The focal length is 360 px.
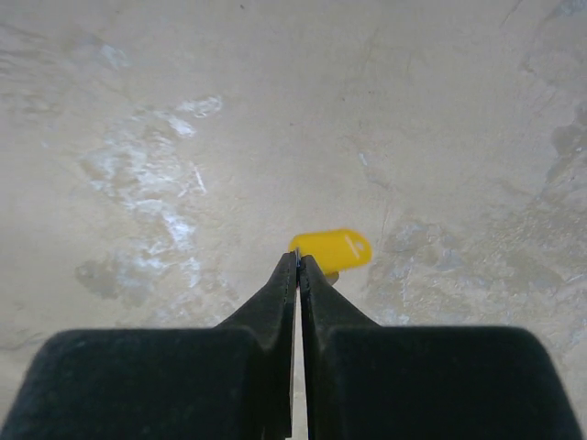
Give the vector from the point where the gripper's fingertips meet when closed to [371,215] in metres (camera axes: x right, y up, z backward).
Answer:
(0.050, 0.022, -0.096)

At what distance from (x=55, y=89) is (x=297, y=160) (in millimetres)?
188

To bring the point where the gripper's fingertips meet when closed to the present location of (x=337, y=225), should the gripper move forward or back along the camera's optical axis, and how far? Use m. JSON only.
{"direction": "forward", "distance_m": 0.099}

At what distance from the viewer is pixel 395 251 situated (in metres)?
0.246

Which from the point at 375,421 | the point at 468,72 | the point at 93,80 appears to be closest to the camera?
the point at 375,421

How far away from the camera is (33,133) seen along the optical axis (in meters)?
0.266

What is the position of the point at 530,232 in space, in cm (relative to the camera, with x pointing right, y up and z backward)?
(15.3, -0.5, -23.6)

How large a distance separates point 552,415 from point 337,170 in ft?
0.730

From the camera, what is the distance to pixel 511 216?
23.7 centimetres

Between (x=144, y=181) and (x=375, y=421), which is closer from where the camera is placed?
(x=375, y=421)

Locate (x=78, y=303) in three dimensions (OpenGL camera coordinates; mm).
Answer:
(-169, -60, -272)

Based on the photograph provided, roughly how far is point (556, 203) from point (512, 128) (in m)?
0.057

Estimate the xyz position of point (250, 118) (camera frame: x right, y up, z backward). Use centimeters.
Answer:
(-3.4, 7.4, -25.0)

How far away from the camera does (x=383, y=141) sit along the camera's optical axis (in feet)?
0.793

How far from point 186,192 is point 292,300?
0.184 m

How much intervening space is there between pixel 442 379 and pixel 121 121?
0.925 ft

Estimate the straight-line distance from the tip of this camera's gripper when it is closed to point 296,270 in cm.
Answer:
2.6

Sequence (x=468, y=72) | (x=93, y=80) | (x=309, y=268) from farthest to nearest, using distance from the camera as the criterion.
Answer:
(x=93, y=80) > (x=468, y=72) > (x=309, y=268)

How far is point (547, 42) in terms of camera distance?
0.228 metres

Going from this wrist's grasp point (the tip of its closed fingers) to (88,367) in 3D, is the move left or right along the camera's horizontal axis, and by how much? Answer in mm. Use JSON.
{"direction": "left", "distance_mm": 18}

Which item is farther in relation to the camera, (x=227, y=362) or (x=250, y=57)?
(x=250, y=57)

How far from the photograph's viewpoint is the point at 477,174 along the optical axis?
0.237 meters

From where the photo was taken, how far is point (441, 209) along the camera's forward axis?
0.790 feet

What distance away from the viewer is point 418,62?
0.775 feet

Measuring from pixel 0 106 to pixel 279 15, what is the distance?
0.219m

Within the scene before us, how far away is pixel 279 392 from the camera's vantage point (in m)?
0.059

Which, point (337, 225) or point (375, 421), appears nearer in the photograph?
point (375, 421)
